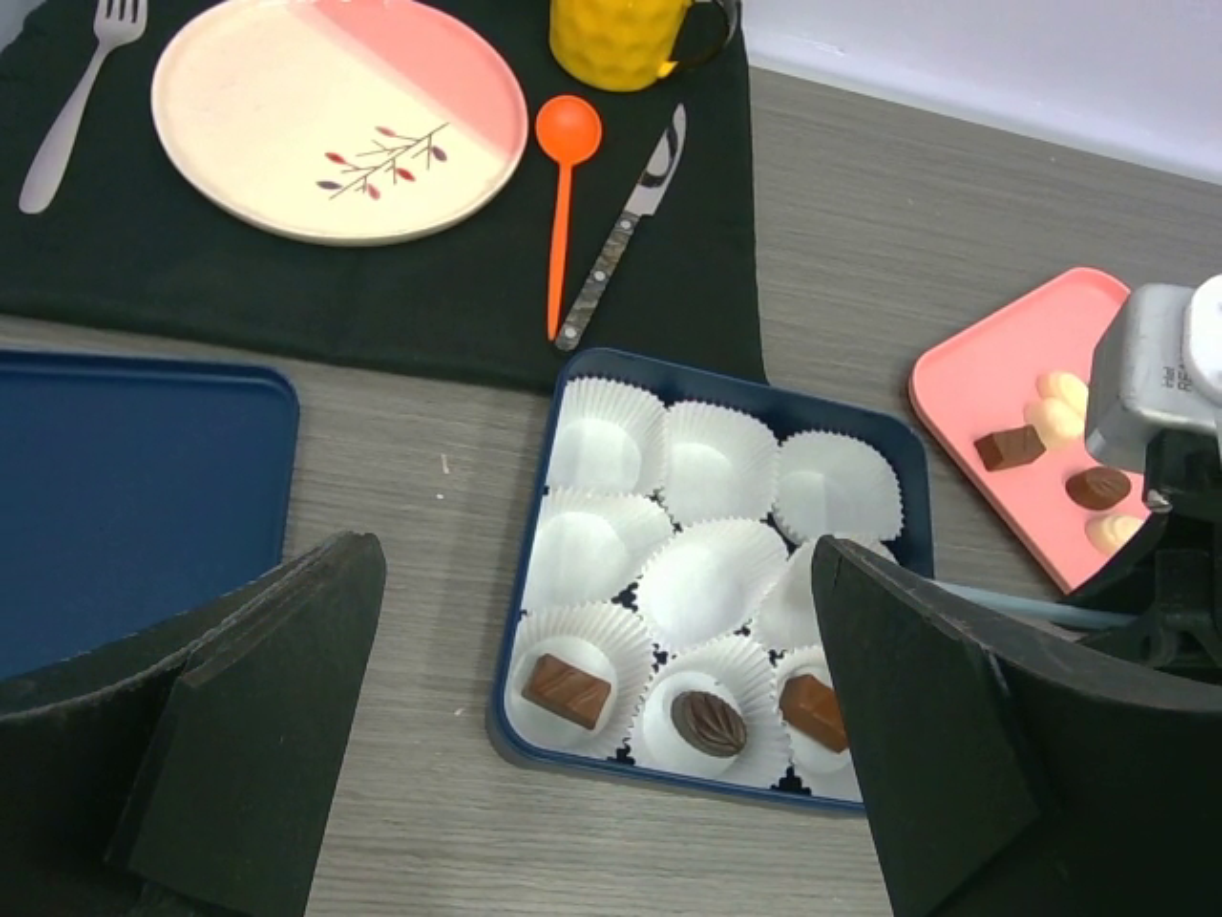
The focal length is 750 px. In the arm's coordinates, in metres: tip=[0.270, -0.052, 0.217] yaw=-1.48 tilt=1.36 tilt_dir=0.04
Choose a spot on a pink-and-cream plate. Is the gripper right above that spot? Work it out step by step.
Pink-and-cream plate: at (335, 115)
Where the gripper would land: (508, 713)
Offset right in the image ≈ -0.121 m
Offset up in the image ≈ 0.330 m
Image right, in the arm's axes = (cos(yaw), sin(yaw)) = (cos(-1.48), sin(-1.48)) = (0.091, -0.996)
Image up, in the arm's axes = (-sin(yaw), cos(yaw)) = (0.996, 0.091)
Move = offset right · image right + offset up · image up = -0.121 · (0.091, -0.996) + 0.330 · (0.996, 0.091) = (0.318, 0.151) m
Target = tip + move = (0.270, -0.052) + (0.318, 0.151) = (0.588, 0.099) m
Distance to move = √(0.318² + 0.151²) = 0.352 m
Lined up (within 0.02 m)? 0.352 ≥ 0.02, so no
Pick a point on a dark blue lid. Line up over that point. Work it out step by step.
Dark blue lid: at (115, 478)
Where the gripper would land: (508, 713)
Offset right in the image ≈ -0.181 m
Offset up in the image ≈ 0.097 m
Image right, in the arm's axes = (cos(yaw), sin(yaw)) = (cos(-1.48), sin(-1.48)) = (0.091, -0.996)
Image up, in the arm's axes = (-sin(yaw), cos(yaw)) = (0.996, 0.091)
Move = offset right · image right + offset up · image up = -0.181 · (0.091, -0.996) + 0.097 · (0.996, 0.091) = (0.080, 0.189) m
Target = tip + move = (0.270, -0.052) + (0.080, 0.189) = (0.350, 0.137) m
Distance to move = √(0.080² + 0.189²) = 0.205 m
Lined up to begin with (within 0.02 m)? 0.205 ≥ 0.02, so no
